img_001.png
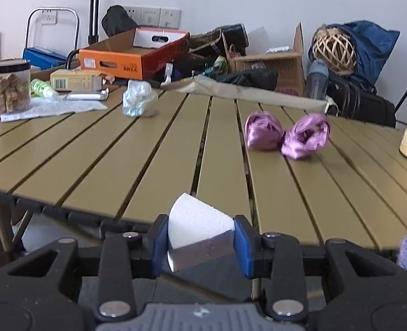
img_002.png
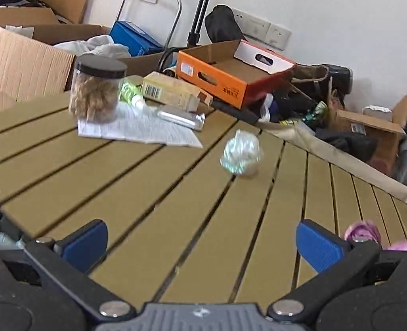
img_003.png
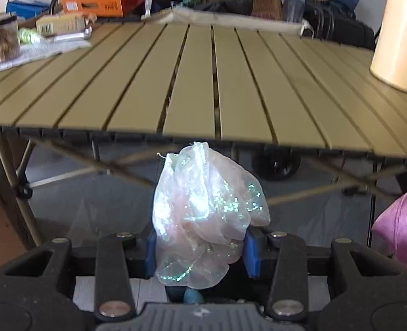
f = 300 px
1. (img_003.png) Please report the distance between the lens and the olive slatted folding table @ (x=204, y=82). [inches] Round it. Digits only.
16
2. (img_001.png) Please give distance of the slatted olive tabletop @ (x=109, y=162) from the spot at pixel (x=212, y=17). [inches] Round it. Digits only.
41
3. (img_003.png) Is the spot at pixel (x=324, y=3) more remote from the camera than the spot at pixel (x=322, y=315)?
Yes
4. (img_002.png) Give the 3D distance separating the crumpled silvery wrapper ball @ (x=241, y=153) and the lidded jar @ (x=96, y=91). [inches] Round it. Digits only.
10
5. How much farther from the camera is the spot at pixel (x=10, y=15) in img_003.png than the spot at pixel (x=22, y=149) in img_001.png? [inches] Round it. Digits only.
4
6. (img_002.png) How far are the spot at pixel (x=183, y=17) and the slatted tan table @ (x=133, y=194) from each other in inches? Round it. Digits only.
42
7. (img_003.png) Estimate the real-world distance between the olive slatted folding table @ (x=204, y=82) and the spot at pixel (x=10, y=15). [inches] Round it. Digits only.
17
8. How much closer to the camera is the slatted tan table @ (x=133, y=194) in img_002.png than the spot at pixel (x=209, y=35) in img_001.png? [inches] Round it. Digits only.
30
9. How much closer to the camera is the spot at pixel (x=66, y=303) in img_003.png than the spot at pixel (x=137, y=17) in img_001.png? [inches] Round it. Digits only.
44
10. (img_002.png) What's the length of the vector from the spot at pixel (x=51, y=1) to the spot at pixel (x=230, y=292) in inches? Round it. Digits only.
66
